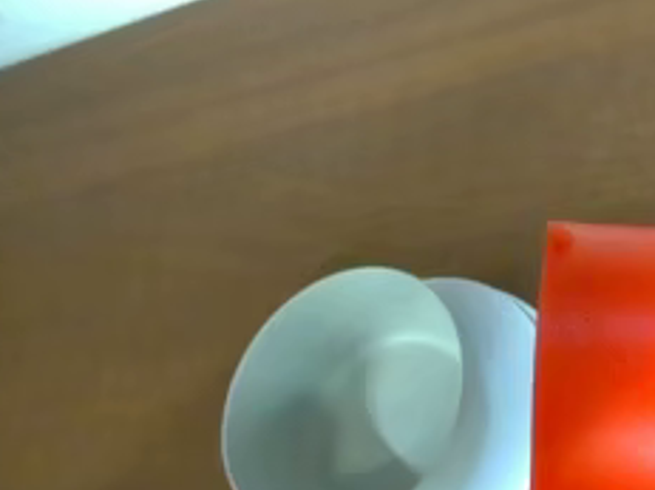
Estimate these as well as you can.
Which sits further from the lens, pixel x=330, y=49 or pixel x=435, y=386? Pixel x=330, y=49.
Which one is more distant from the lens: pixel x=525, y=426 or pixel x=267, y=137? Pixel x=267, y=137.
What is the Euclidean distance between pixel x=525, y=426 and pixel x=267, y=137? ~315 mm.
